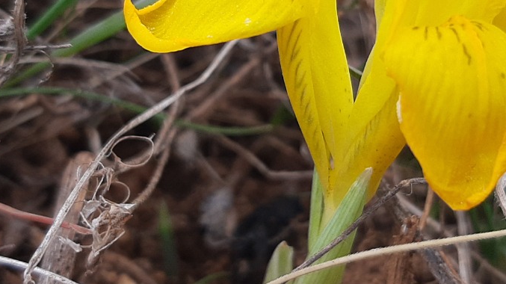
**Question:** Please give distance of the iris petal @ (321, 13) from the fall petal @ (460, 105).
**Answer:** roughly 2.8 centimetres

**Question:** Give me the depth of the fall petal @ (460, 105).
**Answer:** The fall petal @ (460, 105) sits about 12.8 centimetres away.

